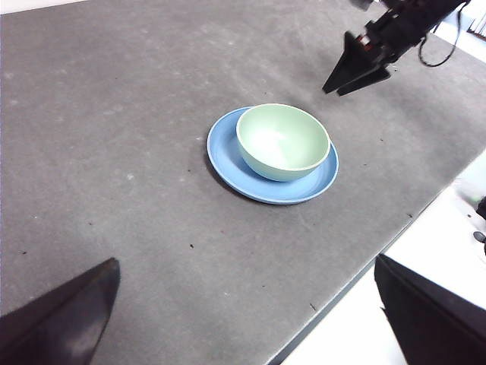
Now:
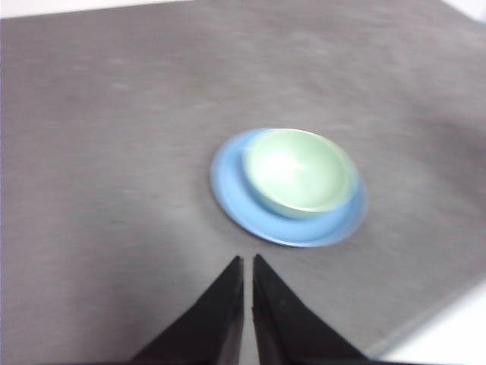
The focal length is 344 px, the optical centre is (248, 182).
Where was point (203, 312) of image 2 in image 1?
on the gripper
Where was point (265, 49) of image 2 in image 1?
[174, 46]
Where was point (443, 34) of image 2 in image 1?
[343, 14]
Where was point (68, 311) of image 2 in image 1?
out of view
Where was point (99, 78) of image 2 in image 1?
out of view
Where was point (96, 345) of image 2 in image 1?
out of view
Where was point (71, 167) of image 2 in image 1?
out of view
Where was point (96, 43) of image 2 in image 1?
out of view
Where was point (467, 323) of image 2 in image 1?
hidden
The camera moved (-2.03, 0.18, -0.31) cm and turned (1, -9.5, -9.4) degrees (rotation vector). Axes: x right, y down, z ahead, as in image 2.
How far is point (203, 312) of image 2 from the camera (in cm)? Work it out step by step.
In image 1: it moves with the camera, so can't triangulate
Depth by eye ≈ 8.4 cm
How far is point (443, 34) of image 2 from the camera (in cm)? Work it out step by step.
In image 1: (343, 14)
Lens distortion: small
With the camera's turn undone = (343, 14) rotated by (-1, 9.5, 9.4) degrees = (435, 34)
Disparity in x = 435 − 443 = -8 px, too small to triangulate
Depth by eye ≈ 87.0 cm
